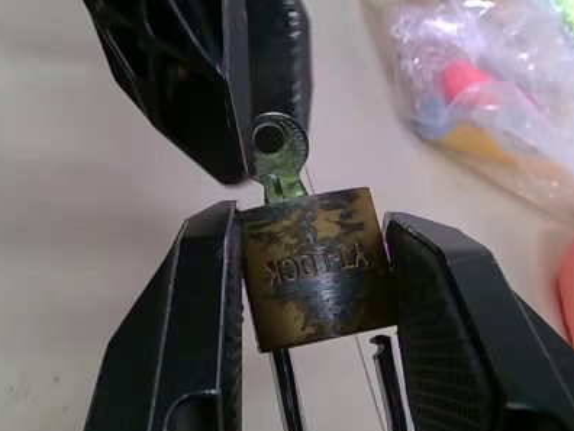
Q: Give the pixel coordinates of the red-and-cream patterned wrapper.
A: No red-and-cream patterned wrapper in view, so I can't say.
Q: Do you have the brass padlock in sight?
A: yes
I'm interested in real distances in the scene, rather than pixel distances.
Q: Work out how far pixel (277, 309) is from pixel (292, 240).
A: approximately 1.2 centimeters
